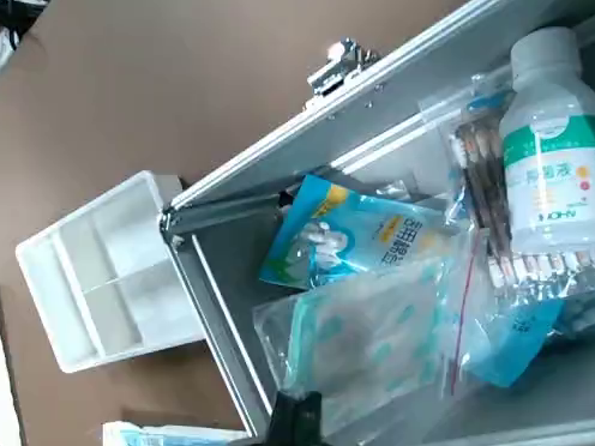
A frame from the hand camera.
The z-distance from the camera to the disinfectant at pixel (556, 151) is 0.188 m.
The disinfectant at pixel (556, 151) and the spot at pixel (364, 314) sit about 0.109 m from each other.
The camera depth at the spot at pixel (204, 17) is 0.369 m.
